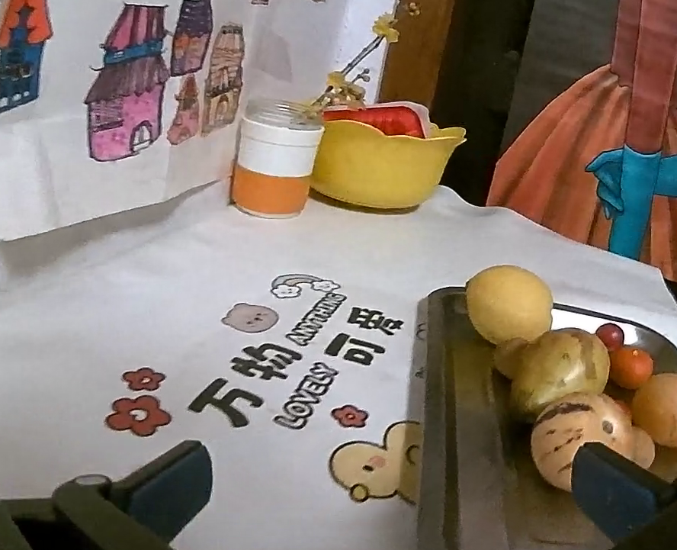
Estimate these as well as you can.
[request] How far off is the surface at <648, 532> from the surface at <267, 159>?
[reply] About 505 mm, straight-line.
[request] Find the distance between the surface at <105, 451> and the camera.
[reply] It's roughly 226 mm from the lens.
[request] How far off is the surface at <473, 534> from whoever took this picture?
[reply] The camera is 215 mm from the surface at <473, 534>.
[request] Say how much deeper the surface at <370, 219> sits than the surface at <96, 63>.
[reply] By about 294 mm.
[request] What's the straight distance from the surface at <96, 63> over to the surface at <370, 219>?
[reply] About 362 mm apart.
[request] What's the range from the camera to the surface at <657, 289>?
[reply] I'd estimate 589 mm.
